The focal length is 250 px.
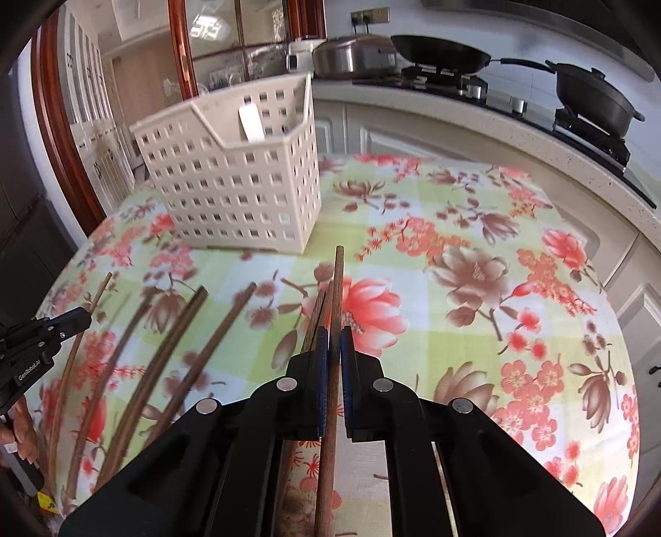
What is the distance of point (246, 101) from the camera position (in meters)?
0.19

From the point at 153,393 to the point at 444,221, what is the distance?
0.32m

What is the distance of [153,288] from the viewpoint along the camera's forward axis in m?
0.21

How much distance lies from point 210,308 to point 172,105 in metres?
2.57

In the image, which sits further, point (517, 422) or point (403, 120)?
point (403, 120)

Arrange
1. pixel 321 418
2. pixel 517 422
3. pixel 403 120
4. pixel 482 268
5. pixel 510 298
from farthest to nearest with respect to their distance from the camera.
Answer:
1. pixel 403 120
2. pixel 482 268
3. pixel 510 298
4. pixel 517 422
5. pixel 321 418

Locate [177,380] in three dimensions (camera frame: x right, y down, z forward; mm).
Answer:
(-114, 79, 150)

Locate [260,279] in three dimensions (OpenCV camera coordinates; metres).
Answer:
(-0.062, 0.006, 0.213)

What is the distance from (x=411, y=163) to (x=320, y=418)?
0.38 m

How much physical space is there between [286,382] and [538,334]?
19.6 cm

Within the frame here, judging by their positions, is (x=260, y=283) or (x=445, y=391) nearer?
(x=445, y=391)

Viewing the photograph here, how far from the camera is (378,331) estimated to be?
0.17 m

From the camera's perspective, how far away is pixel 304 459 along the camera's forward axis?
11.6cm

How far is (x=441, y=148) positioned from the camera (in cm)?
45.1

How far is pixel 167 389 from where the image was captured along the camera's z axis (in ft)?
0.47

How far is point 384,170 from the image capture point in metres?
0.34

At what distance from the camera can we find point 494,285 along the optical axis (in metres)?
0.19

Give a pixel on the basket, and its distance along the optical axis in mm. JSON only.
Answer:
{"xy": [236, 186], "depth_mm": 182}
